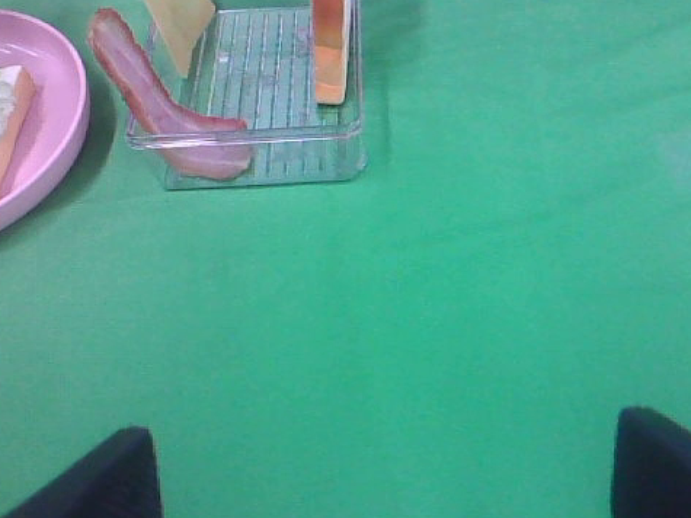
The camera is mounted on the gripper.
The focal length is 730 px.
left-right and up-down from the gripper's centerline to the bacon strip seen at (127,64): Left by 126 mm, up by 39 mm.
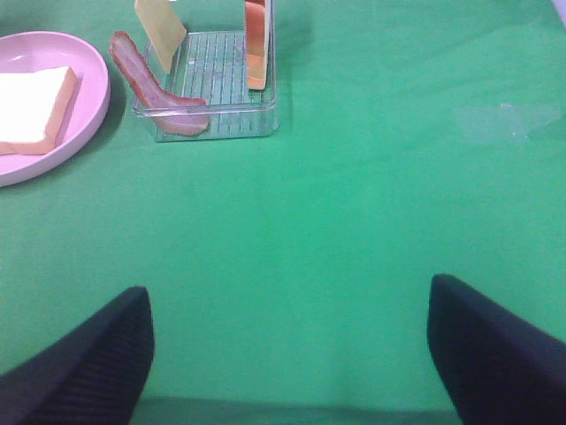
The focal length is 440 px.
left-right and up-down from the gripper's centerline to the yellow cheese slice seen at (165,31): Left by 117 mm, up by 67 mm.
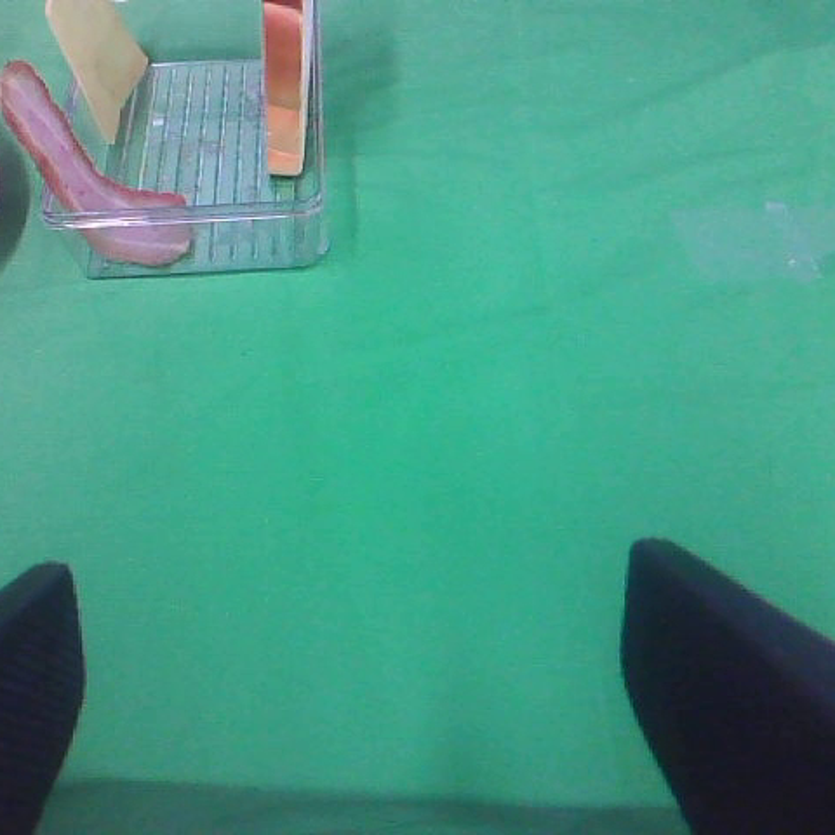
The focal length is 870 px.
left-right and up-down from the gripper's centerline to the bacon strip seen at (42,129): Left by 126 mm, up by 39 mm.
